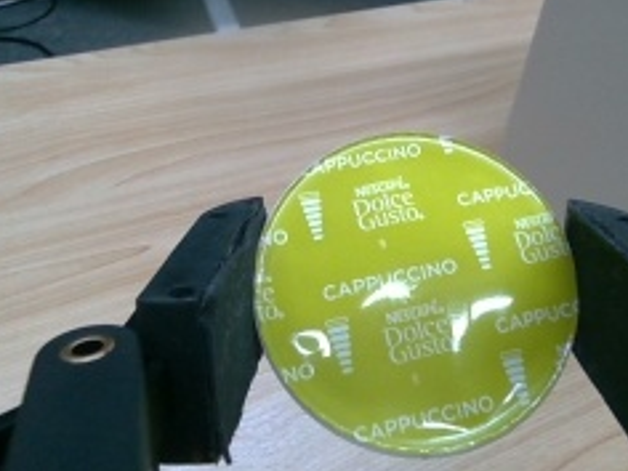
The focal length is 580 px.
the yellow coffee pod grip opening	45 millimeters
range to the yellow coffee pod	79 millimeters
